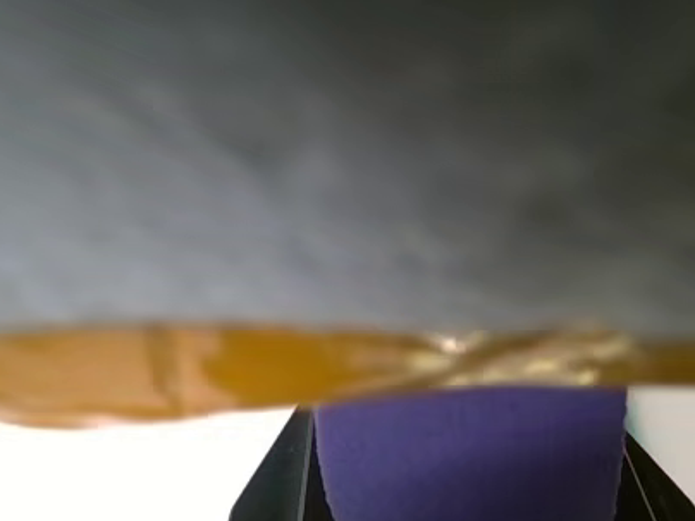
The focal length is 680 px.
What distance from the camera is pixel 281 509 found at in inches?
2.57

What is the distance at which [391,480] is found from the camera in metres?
0.061

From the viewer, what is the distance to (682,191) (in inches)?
1.92

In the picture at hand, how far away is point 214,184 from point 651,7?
0.031 meters

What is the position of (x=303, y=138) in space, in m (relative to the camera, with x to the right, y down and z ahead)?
(-0.003, -0.008, 0.048)

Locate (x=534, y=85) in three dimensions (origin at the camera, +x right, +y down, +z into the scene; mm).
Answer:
(12, -12, 46)

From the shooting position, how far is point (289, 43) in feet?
0.147

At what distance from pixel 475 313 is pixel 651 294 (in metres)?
0.014

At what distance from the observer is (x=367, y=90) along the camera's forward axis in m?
0.046

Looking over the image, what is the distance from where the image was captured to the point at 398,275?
55mm

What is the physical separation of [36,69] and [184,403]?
3.4 centimetres

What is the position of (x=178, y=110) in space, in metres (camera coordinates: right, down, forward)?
(-0.011, -0.010, 0.047)

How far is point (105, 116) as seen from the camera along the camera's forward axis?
4.7 cm

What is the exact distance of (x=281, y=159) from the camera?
0.160ft

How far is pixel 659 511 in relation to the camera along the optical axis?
0.065 meters
